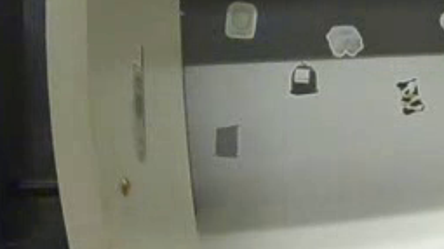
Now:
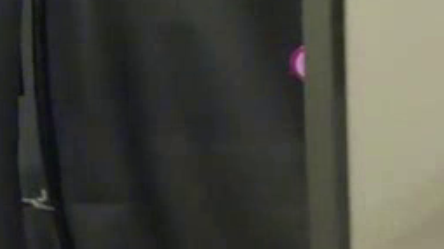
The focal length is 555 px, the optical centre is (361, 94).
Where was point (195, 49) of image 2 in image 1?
[21, 40]
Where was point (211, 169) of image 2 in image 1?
[36, 148]
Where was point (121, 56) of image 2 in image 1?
out of view
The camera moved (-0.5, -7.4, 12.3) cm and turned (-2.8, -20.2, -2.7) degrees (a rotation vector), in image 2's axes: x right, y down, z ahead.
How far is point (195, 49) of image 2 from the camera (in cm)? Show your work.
Match in image 1: (21, 40)
Lens distortion: too large to triangulate
Depth ~ 65.9 cm
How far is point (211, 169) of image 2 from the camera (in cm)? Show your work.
Match in image 1: (36, 148)
Lens distortion: too large to triangulate
Depth ~ 67.9 cm
